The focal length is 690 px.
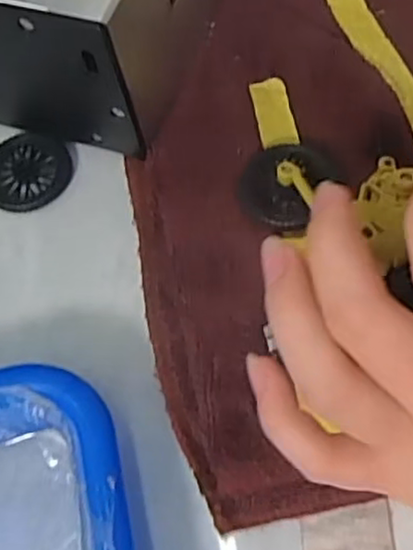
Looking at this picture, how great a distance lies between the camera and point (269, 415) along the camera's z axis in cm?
19.1

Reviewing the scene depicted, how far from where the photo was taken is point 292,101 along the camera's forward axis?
29.1 centimetres

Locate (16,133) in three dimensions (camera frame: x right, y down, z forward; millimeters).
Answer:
(-83, -62, 302)

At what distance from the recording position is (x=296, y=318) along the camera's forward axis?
175mm

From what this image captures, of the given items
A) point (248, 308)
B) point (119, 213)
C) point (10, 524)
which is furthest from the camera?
point (119, 213)

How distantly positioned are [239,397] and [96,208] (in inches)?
4.09

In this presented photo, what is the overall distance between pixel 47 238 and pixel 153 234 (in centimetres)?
4.6

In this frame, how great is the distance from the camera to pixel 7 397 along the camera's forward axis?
0.231 m

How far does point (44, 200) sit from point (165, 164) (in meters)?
0.055

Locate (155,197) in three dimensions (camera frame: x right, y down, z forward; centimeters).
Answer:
(-2.0, -3.1, 27.6)

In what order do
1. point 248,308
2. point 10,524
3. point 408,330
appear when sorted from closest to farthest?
1. point 408,330
2. point 10,524
3. point 248,308

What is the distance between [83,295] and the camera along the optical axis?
10.77 inches

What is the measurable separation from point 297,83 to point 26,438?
18.0 cm

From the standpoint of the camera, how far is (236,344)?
0.813 feet

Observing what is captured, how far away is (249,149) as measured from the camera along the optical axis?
0.284 metres

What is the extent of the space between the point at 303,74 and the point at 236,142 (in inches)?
1.74

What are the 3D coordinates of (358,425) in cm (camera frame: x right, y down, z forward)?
(3.8, 3.7, 17.0)

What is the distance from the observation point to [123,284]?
27.3cm

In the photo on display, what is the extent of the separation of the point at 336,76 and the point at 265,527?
18.3 cm

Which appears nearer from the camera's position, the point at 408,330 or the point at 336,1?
the point at 408,330

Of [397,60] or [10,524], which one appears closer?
[10,524]

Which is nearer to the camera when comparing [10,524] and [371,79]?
[10,524]

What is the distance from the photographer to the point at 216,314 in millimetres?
253
